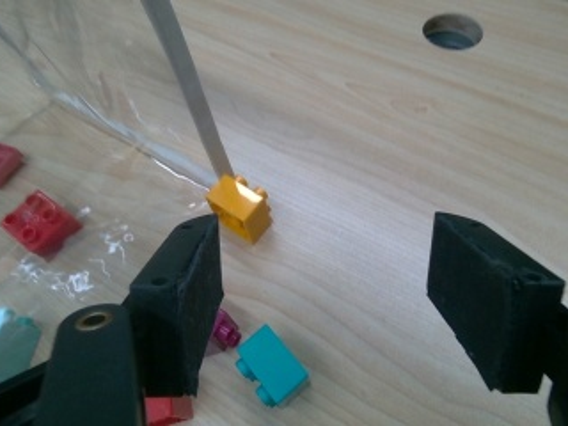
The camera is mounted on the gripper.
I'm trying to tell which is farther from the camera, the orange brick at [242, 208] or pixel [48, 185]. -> pixel [48, 185]
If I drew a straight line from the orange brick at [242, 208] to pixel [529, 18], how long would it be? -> 31 cm
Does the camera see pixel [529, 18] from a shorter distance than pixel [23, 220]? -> no
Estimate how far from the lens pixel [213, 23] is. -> 36 cm
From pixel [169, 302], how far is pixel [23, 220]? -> 22 cm
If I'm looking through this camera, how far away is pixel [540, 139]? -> 26 cm
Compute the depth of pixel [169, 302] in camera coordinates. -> 7 cm
